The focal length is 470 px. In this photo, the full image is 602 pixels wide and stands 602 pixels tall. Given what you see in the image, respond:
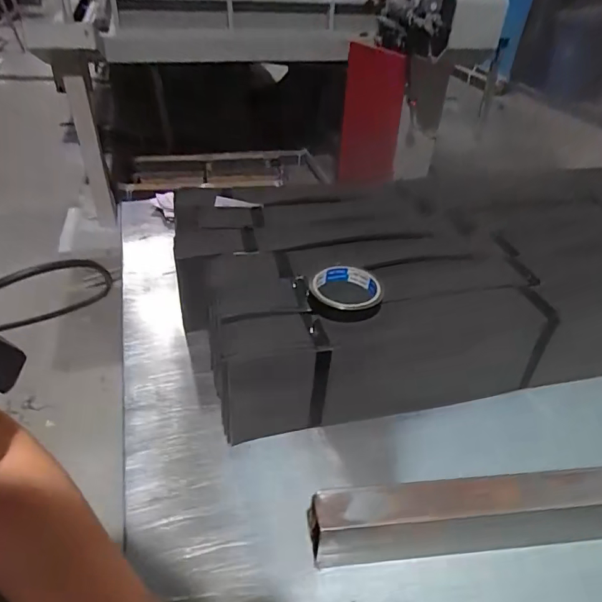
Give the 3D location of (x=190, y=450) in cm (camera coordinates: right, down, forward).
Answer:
(-13.1, 17.7, 55.9)

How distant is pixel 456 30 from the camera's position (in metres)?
2.020

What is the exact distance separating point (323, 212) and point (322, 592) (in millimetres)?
516

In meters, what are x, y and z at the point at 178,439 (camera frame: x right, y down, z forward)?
(-0.148, 0.167, 0.568)

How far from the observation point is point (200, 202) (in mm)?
753

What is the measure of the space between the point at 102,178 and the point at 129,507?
233.6 centimetres

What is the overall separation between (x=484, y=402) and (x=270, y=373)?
313mm

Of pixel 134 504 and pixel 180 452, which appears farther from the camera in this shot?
pixel 180 452

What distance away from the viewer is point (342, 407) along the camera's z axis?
58.4cm

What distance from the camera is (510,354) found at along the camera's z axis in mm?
597

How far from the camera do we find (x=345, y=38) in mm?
2386

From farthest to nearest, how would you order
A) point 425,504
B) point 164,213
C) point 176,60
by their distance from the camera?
1. point 176,60
2. point 164,213
3. point 425,504

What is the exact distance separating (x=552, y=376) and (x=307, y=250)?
0.388 meters

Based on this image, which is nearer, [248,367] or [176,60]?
[248,367]

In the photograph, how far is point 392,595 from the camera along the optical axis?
44.8cm

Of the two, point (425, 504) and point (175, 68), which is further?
point (175, 68)

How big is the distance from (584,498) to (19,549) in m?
0.482

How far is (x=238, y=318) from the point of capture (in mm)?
550

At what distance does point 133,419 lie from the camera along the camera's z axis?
58.7 centimetres

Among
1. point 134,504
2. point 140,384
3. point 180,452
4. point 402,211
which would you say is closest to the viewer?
point 134,504

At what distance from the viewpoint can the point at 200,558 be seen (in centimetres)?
46.5

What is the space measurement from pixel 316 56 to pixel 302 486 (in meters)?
2.643

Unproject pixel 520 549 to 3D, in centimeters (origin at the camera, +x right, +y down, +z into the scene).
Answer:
(22.9, 26.0, 49.2)
